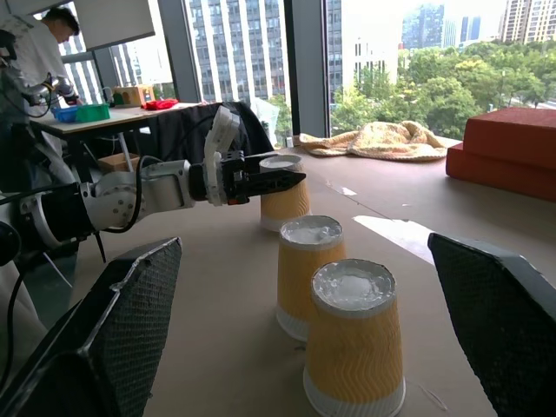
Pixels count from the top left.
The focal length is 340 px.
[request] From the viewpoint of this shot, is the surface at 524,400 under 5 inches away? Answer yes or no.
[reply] Yes.
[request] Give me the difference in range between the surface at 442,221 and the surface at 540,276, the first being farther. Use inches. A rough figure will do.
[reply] 14 inches.
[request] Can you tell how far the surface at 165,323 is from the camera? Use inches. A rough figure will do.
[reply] 3 inches.
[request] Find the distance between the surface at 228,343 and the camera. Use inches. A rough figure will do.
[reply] 11 inches.
